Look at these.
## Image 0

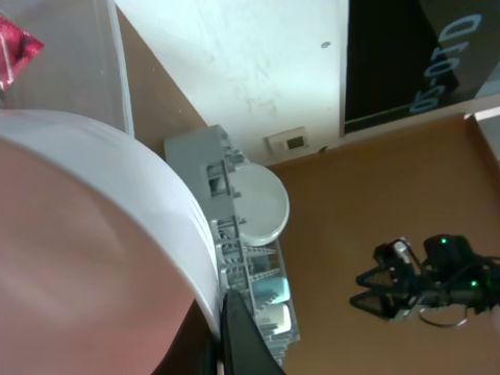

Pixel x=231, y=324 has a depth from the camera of 7.1 centimeters.
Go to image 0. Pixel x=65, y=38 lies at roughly 26.5 centimeters from the camera.
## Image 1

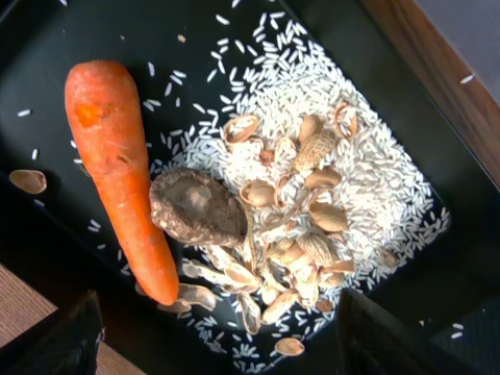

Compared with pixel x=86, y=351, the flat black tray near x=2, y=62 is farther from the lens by 7.4 centimeters.
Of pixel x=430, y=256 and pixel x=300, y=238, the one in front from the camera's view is pixel x=300, y=238.
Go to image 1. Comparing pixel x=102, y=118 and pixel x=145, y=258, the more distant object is pixel x=145, y=258.
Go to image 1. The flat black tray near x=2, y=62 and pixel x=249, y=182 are 13.7 centimeters apart.
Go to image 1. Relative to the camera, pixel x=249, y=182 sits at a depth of 17.9 centimeters.
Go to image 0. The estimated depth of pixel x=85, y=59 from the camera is 26.2 centimeters.
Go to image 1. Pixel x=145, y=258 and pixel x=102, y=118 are 7.4 centimeters apart.
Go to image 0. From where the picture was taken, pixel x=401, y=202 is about 115.6 centimeters away.
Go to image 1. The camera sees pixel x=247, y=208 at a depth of 18.0 centimeters.
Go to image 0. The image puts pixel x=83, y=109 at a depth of 25.6 centimeters.
